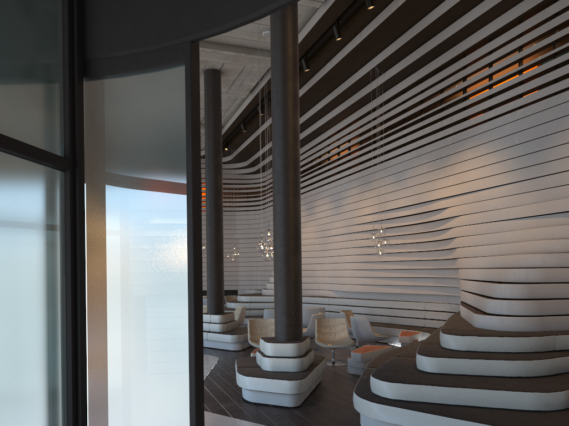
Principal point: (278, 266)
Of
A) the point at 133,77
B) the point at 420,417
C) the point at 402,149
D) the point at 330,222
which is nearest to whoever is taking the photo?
the point at 133,77

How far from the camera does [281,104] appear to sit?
6399 mm

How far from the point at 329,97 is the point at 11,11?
34.9ft

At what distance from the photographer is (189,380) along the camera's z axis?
1.71m

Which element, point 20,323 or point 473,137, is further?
point 473,137

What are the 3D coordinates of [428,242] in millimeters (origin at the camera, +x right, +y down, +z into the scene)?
(2972, -463, 9750)

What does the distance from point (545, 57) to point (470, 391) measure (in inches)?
197

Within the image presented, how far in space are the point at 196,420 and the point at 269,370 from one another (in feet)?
15.0

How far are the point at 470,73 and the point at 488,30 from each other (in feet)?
2.42

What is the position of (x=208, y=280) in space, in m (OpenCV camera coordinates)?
(-1.53, 0.31, 10.58)

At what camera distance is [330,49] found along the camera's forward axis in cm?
957

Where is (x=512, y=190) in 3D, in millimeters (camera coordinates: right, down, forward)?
(3459, -1117, 7249)

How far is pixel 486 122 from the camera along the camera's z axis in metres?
7.70

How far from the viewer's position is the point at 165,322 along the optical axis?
1794 millimetres

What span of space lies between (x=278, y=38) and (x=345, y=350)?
6.01 meters

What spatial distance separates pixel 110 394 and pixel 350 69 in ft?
31.6

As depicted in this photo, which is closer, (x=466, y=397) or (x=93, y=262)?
(x=93, y=262)

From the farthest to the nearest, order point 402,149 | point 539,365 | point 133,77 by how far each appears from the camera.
1. point 402,149
2. point 539,365
3. point 133,77

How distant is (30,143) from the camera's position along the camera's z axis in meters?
1.60

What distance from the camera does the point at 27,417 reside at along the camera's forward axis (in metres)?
1.56

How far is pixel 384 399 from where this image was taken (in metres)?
4.75

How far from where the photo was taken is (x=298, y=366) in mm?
6133

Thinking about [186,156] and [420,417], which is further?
[420,417]
